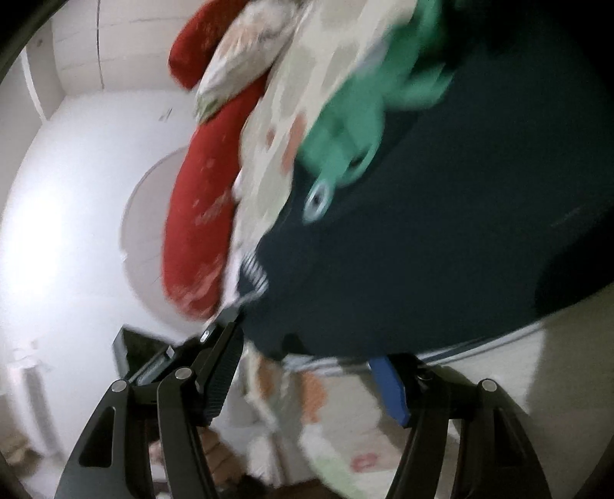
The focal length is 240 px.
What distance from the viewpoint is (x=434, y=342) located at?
0.076m

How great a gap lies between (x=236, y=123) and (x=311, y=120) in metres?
0.470

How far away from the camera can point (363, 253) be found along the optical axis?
0.109 meters

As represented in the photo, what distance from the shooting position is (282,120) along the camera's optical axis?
0.988 ft

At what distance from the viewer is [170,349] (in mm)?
162

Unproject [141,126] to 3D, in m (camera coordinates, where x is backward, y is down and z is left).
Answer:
(-1.448, -1.206, 1.413)

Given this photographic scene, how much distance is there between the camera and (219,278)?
2.765 feet

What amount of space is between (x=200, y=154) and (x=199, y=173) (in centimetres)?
6.0

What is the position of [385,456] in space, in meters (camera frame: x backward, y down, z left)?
(-0.088, 0.102, -0.044)

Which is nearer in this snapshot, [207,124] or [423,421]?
[423,421]

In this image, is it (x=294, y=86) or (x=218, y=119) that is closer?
(x=294, y=86)

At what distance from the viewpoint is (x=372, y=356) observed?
101 mm

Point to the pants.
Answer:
[441, 250]

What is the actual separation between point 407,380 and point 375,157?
0.331ft

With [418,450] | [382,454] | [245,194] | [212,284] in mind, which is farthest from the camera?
[212,284]

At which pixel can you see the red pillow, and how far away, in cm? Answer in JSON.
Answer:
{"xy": [200, 215], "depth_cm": 67.4}

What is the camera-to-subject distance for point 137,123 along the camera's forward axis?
143.5cm

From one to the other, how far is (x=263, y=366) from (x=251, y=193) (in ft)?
1.012

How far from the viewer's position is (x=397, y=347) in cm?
8.9
